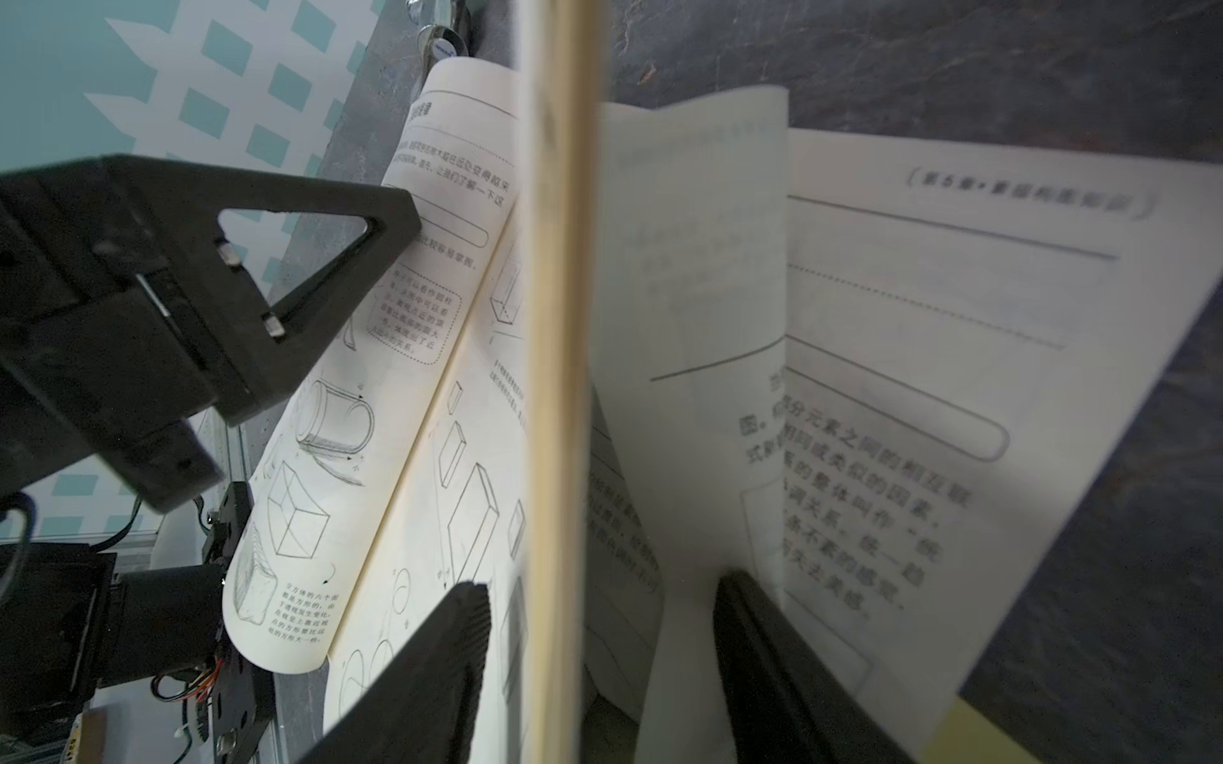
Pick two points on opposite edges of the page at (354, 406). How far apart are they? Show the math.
True span ≈ 27.4 cm
Endpoints: (249, 659), (496, 66)
Span in the image = sqrt((496 - 249)^2 + (659 - 66)^2) = 642 px
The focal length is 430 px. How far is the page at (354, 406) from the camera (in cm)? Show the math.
Depth = focal length * true span / span in the image = 430 * 27.4 / 642 = 18.4 cm
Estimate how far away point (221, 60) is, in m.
0.399
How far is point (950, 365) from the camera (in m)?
0.089
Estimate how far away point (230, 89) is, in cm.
41.1
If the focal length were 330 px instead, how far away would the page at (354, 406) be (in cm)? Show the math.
Depth = focal length * true span / span in the image = 330 * 27.4 / 642 = 14.1 cm
